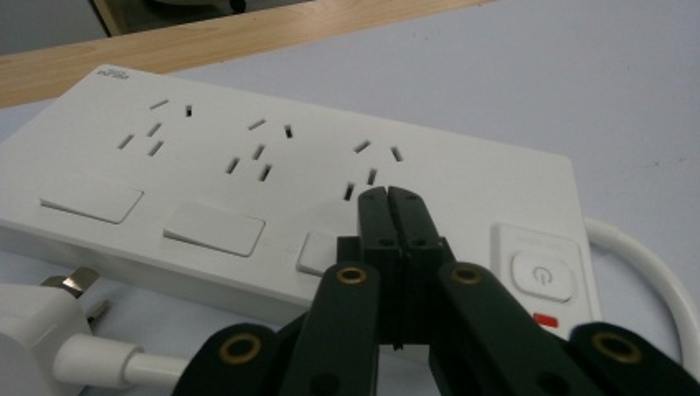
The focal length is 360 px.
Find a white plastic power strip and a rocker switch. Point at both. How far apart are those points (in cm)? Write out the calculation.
White plastic power strip: pixel (250, 174), depth ≈ 13.0 cm
Rocker switch: pixel (319, 251), depth ≈ 11.0 cm
Gap in the image plane ≈ 3.7 cm
Depth gap = 13.0 - 11.0 = 2.0 cm
Total distance = √(gap in the image plane² + depth gap²) = √(3.7² + 2.0²) = 4.2 cm
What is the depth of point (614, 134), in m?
0.192
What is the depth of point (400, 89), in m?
0.207
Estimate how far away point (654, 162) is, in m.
0.180
